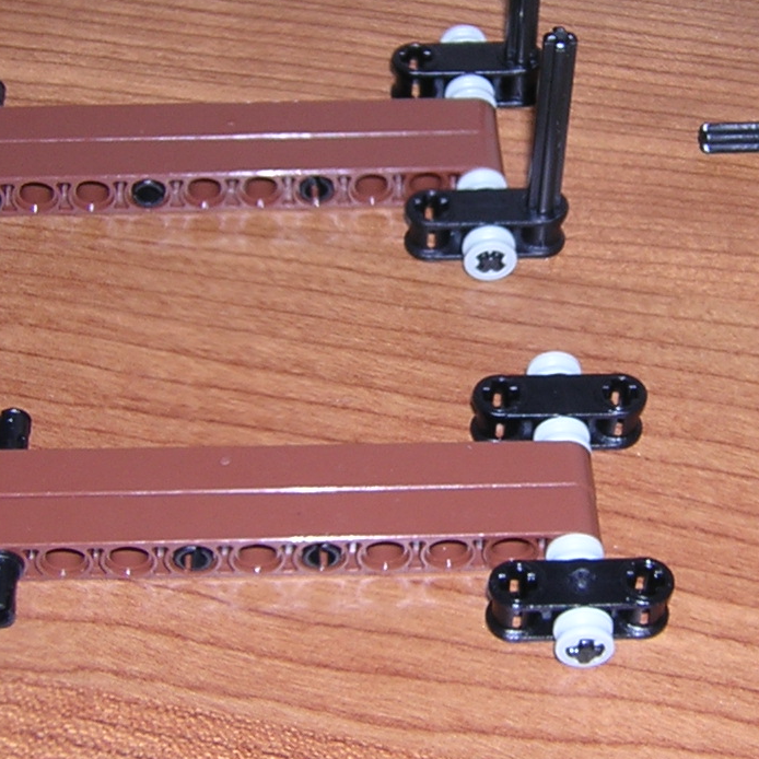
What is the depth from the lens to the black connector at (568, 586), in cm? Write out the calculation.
Opposite edges: (487, 602), (670, 597)
True span across the view ≈ 2.3 cm
Apparent span = √((670 − 487)² + (602 − 597)²) = 183 px
Focal length ≈ 2370 px
Depth = focal length × true span / apparent span = 2370 × 2.3 / 183 = 29.8 cm
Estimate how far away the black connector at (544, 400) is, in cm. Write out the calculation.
Opposite edges: (470, 408), (644, 408)
True span across the view ≈ 2.3 cm
Apparent span = 644 − 470 = 174 px
Depth = focal length × true span / apparent span = 2370 × 2.3 / 174 = 31.3 cm
